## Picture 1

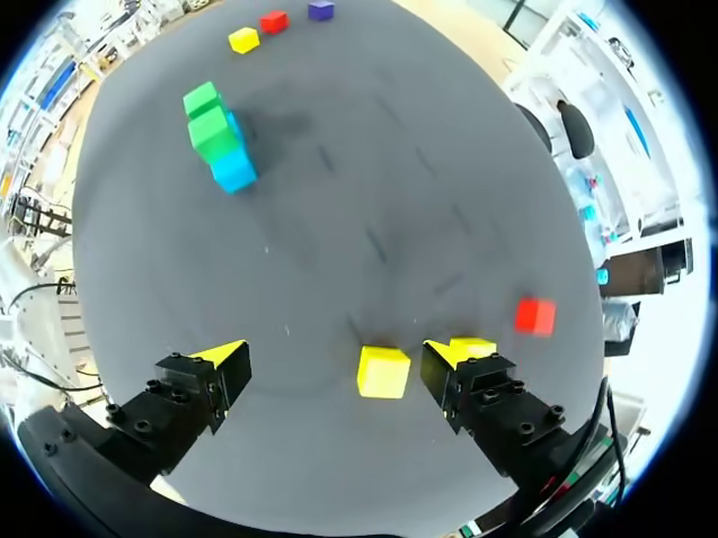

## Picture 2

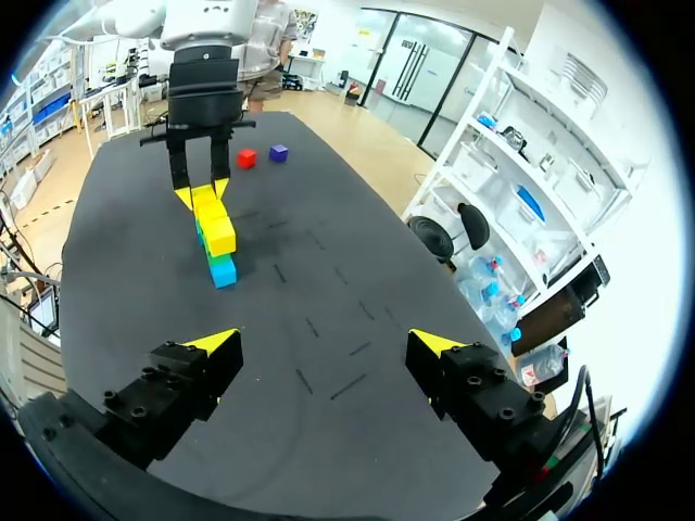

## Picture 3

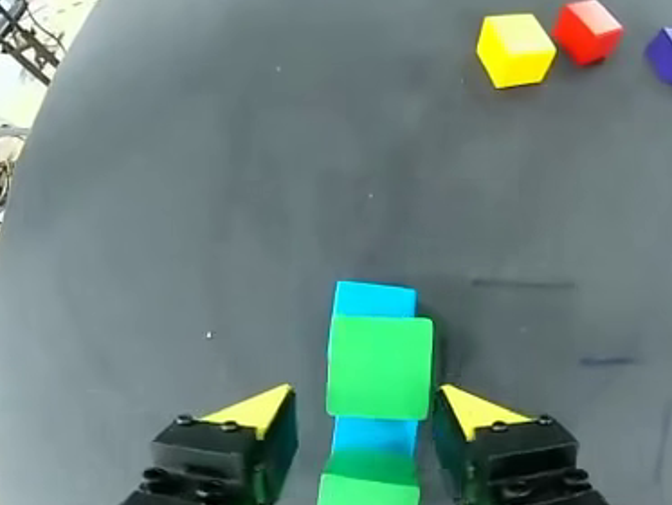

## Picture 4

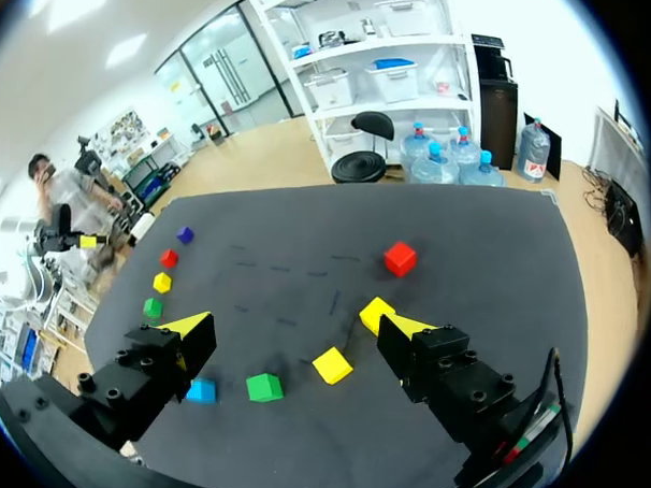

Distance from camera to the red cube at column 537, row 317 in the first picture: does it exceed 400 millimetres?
no
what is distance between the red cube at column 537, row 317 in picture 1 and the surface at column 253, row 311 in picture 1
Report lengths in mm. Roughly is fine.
approximately 249 millimetres
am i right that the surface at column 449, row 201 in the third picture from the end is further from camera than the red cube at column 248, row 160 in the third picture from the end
yes
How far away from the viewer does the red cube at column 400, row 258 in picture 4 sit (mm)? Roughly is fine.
approximately 281 millimetres
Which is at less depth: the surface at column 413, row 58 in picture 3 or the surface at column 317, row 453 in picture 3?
the surface at column 317, row 453 in picture 3
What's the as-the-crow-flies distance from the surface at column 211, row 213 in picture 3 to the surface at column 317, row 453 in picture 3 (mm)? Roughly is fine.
approximately 128 millimetres
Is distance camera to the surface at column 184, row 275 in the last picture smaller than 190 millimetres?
no
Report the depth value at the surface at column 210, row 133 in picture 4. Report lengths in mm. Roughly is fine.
approximately 3712 millimetres
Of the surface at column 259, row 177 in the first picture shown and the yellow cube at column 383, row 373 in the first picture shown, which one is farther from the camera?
the surface at column 259, row 177 in the first picture shown
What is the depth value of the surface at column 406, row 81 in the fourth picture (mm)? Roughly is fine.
approximately 984 millimetres
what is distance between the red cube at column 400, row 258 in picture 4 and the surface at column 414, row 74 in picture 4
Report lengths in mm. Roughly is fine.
approximately 1231 millimetres
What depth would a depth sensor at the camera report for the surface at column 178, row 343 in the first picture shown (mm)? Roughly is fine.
approximately 165 millimetres
